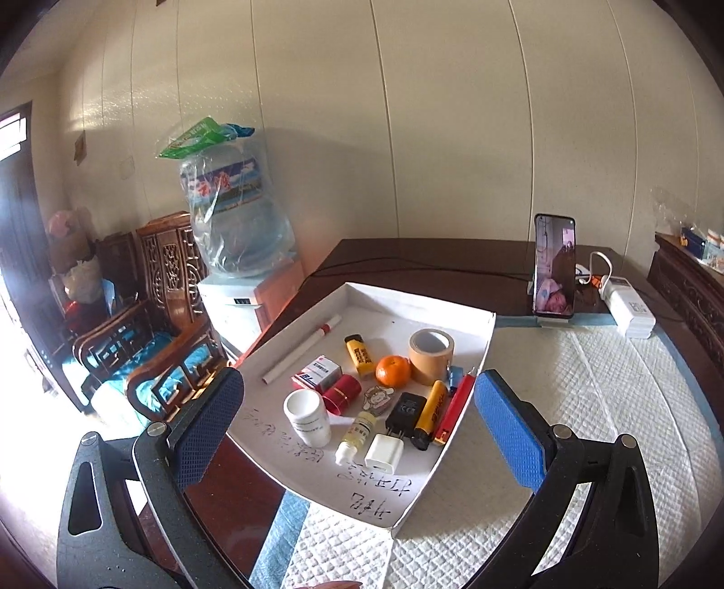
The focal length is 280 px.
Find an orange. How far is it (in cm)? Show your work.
Pixel: (393, 371)
Edge pixels: (376, 368), (411, 374)
Size in the image = √((411 − 376)² + (374 − 368)²) = 36 px
Real size ≈ 3.9 cm
Distance = focal length × real size / size in the image = 280 × 3.9 / 36 = 30.3 cm
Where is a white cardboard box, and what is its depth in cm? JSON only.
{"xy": [385, 317], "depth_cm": 43.2}
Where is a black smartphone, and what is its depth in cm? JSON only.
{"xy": [554, 281], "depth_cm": 34.8}
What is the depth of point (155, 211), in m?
1.013
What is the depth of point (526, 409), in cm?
7.6
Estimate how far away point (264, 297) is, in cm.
72.2
